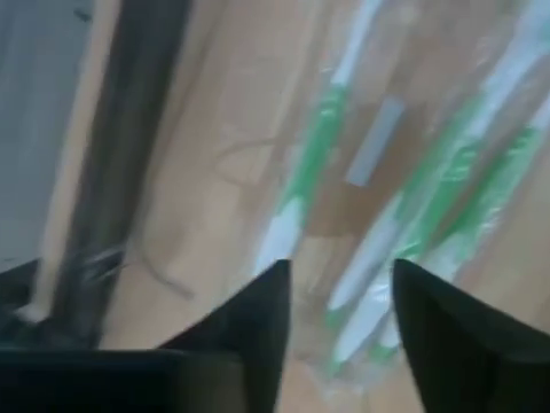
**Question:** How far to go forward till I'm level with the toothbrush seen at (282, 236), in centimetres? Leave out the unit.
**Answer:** 6.1

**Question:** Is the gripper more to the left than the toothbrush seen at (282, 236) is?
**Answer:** no

